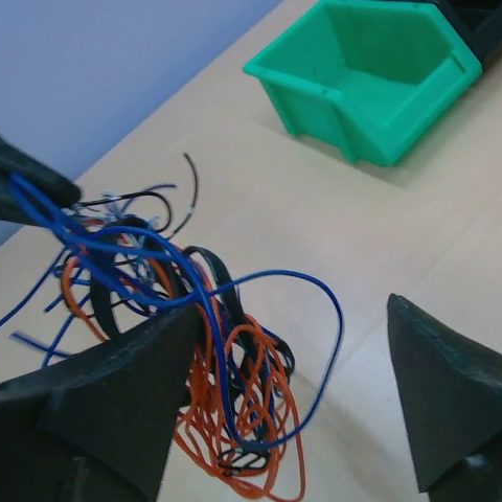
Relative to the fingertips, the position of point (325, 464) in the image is lower.
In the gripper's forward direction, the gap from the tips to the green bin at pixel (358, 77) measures 0.35 m.
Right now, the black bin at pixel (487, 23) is 0.32 m from the gripper tips.
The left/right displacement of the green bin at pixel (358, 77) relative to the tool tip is 0.06 m to the right.
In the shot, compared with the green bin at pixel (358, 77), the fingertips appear lower.
